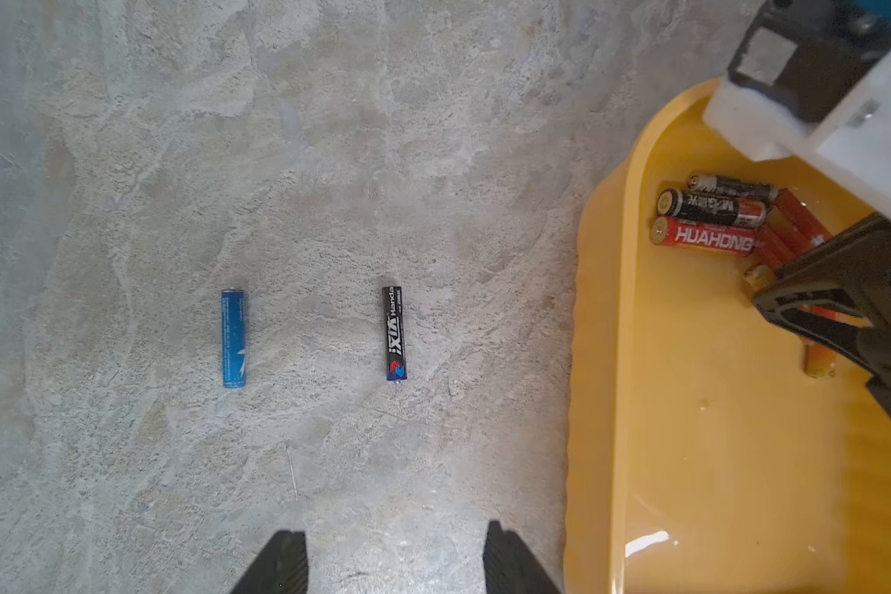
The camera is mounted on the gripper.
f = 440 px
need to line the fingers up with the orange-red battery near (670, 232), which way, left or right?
right
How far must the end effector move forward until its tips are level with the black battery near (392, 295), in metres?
0.123 metres
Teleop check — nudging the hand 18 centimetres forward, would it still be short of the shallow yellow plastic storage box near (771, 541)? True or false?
false
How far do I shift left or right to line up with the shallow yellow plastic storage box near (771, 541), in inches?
7.2 inches to the right
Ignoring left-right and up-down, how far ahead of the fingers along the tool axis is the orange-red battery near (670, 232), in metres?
0.143 metres
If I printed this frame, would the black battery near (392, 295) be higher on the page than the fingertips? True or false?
true
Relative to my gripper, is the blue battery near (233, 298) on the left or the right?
left
